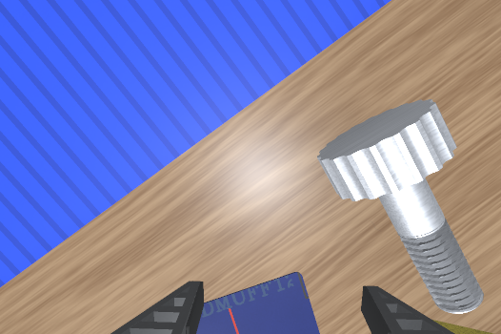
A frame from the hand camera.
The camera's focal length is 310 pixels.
Query: What is the fingertip distance to the bolt?
a: 60.9 centimetres
b: 13.5 centimetres
c: 6.3 centimetres
d: 28.6 centimetres
Result: c
Query: For alignment with the spot at pixel [47, 10], is a rightward move of the end effector required?
a: Yes
b: No
Result: b
Query: wrist camera: gripper needs up or down to point at the spot at pixel [47, 10]?
a: up
b: down
Result: a
Query: Advance the TCP 4 centimetres along its approach direction: would it remain short of the spot at pixel [262, 283]?
a: No
b: Yes
Result: a
Query: The spot at pixel [47, 10]: how far in front of the fingers, along the direction the hand points?
a: 4.2 centimetres
b: 2.6 centimetres
Result: b
